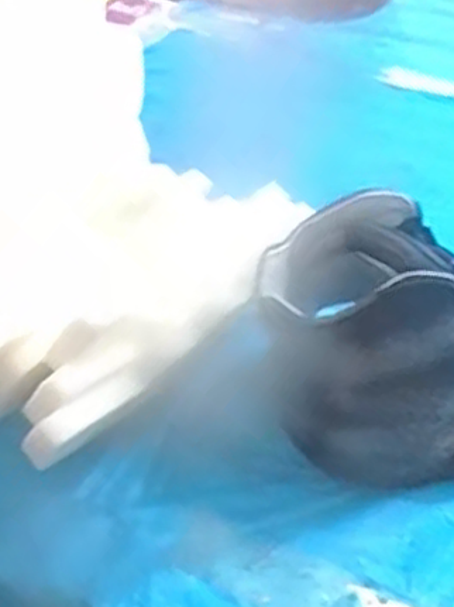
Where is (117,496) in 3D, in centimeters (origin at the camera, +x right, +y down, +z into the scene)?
(-7.1, 12.4, 59.1)

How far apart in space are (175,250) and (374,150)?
28.4cm

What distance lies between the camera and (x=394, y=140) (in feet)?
3.163

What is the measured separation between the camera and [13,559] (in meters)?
0.560

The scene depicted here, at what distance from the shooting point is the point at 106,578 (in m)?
0.541

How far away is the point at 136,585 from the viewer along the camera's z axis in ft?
1.755

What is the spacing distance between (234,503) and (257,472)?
0.033 meters

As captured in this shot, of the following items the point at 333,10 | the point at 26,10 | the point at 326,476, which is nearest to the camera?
the point at 326,476

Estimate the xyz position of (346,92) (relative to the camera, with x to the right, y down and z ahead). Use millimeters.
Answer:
(133, -234, 1044)

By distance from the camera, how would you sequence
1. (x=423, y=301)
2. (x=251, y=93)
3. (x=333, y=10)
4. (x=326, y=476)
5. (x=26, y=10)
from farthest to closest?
(x=333, y=10), (x=251, y=93), (x=26, y=10), (x=326, y=476), (x=423, y=301)

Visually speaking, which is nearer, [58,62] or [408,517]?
[408,517]

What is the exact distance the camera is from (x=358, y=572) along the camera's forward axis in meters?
0.537

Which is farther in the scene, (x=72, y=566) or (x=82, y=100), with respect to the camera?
(x=82, y=100)

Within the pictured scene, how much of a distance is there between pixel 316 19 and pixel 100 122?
0.579 m

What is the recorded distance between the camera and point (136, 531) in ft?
1.861

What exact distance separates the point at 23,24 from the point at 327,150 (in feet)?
1.119

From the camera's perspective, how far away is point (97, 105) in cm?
73.9

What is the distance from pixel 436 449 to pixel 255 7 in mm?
841

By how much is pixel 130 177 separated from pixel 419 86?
467 millimetres

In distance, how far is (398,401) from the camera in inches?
21.82

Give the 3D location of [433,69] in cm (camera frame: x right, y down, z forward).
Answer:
(24.8, -27.9, 112.0)

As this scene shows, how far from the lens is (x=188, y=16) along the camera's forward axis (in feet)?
4.176

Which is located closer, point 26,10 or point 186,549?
point 186,549
